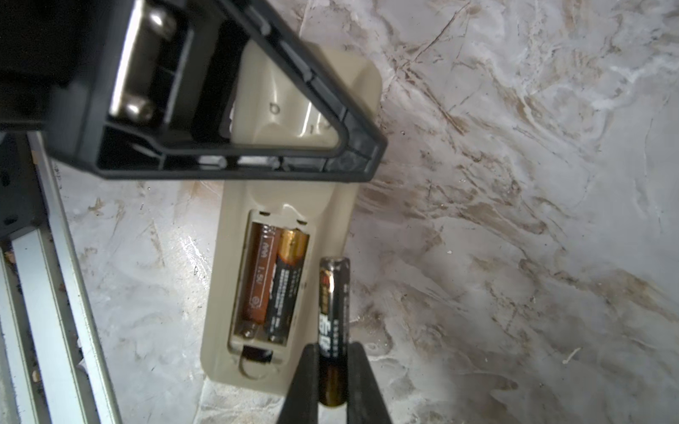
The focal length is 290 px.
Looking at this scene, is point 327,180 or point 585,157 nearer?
point 327,180

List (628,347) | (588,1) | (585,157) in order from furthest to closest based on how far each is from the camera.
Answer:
(588,1)
(585,157)
(628,347)

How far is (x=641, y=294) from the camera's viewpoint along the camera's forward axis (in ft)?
0.77

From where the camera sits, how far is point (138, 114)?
71 millimetres

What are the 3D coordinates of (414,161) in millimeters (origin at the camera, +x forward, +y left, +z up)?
(248, -65, 41)

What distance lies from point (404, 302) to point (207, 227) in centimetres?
16.6

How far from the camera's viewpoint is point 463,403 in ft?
0.70

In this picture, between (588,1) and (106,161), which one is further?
(588,1)

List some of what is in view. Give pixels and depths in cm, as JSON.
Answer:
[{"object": "held battery", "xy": [332, 292], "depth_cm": 9.0}, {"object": "remote control", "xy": [219, 296], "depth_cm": 11.1}]

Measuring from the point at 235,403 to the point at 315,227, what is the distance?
0.17 metres

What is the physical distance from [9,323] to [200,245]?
0.480ft

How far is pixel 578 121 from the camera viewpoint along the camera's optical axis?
262 millimetres

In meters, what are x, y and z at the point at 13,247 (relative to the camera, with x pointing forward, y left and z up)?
(0.222, 0.258, -0.026)

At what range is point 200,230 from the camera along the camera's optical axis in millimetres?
230

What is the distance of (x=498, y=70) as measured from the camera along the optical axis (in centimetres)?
26.9

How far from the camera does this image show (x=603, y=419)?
0.22 m

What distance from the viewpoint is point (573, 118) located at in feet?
0.86

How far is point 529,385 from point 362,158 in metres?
0.23
